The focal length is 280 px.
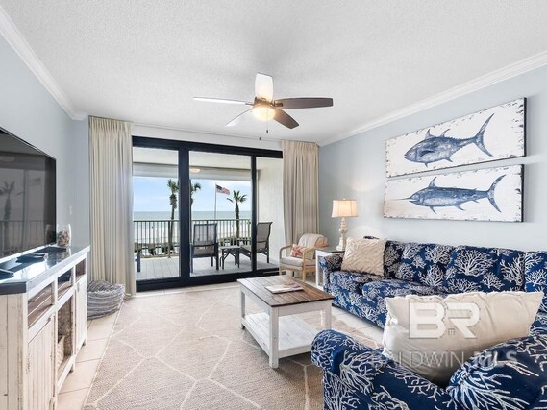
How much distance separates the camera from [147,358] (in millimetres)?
2310

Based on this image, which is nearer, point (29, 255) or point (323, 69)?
point (29, 255)

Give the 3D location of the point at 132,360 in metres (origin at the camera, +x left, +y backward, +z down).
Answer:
(1.19, -2.28, 1.31)

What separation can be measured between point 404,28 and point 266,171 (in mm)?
3717

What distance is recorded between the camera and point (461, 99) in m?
3.10

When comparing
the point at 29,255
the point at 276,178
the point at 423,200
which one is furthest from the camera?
the point at 276,178

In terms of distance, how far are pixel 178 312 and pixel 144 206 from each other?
6.37 feet

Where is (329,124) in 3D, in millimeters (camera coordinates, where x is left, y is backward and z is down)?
(-858, -4314, -1254)

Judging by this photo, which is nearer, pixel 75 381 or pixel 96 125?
pixel 75 381

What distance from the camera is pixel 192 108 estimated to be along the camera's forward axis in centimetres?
350

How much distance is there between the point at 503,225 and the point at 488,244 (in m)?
0.24

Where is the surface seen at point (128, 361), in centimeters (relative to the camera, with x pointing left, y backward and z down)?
(121, -227, 131)

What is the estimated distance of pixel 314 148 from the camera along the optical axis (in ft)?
17.8

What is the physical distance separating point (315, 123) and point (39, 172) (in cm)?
343

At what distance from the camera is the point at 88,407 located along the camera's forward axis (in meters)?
1.74

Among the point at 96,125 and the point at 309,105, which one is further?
the point at 96,125

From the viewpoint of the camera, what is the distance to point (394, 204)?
12.6 feet

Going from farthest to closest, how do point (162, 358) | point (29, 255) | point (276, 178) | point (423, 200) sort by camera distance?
point (276, 178) > point (423, 200) > point (162, 358) > point (29, 255)

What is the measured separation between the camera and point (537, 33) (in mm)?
2143

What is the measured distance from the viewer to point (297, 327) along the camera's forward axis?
104 inches

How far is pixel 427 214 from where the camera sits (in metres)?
3.41

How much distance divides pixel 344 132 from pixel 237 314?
3351 mm

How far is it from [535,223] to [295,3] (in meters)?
2.73
